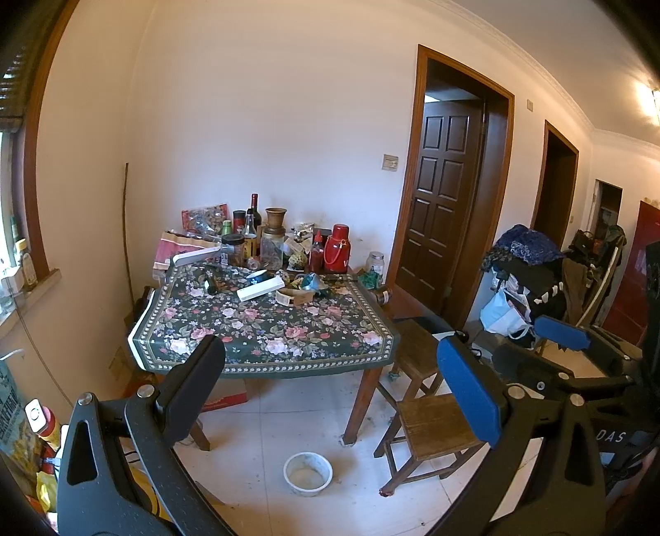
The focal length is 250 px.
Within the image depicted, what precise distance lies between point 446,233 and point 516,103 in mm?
1307

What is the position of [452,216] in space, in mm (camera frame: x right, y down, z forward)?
(1040, -418, 1955)

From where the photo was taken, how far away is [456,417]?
0.707m

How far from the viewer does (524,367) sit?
95 millimetres

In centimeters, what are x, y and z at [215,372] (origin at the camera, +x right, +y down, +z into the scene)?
(-5.2, 4.8, 9.9)

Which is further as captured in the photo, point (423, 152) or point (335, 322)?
point (423, 152)

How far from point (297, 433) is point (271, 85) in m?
1.698

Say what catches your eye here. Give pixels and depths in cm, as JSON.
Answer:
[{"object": "crumpled teal wrapper", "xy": [312, 281], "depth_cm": 82.8}, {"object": "white bowl", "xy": [307, 473], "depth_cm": 81.9}, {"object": "long white box", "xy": [261, 289], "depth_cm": 80.7}, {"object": "table", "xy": [264, 330], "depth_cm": 65.9}, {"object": "laden rack", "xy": [524, 280], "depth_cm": 133.2}, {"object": "red thermos", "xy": [337, 255], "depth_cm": 100.1}]

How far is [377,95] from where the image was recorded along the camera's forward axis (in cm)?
108.6

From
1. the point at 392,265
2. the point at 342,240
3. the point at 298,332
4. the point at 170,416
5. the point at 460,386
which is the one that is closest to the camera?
the point at 170,416

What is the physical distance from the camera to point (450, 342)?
10.0 cm

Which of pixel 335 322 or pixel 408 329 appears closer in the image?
pixel 335 322

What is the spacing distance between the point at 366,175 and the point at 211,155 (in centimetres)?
79.7

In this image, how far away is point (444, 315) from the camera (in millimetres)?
2125

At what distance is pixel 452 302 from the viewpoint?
2.029 metres

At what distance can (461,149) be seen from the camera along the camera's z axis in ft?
5.692

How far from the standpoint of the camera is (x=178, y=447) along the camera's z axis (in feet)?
2.615

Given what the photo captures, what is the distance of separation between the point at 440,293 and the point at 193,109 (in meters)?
2.306
